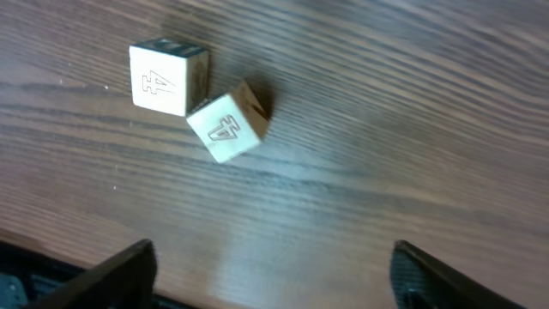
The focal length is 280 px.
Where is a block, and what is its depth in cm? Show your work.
Location: (168, 63)
Endpoints: (131, 77), (207, 77)
Apparent span = 207 - 131 = 76 px
Physical span ≈ 3.8 cm
Distance from the camera = focal length * physical span / apparent span = 280 * 3.8 / 76 = 14.0 cm
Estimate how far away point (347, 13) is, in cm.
13.4
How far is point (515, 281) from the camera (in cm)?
19.6
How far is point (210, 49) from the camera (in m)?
0.154
